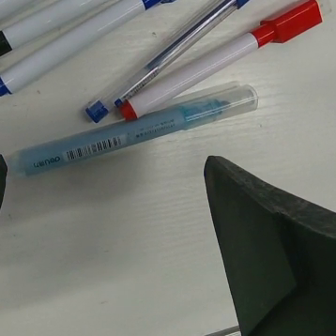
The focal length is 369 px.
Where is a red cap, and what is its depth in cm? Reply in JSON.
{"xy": [290, 22], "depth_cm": 16.9}
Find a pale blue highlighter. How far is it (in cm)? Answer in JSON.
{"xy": [131, 132], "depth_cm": 16.6}
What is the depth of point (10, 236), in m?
0.172
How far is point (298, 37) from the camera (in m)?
0.185
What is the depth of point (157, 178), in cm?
18.4
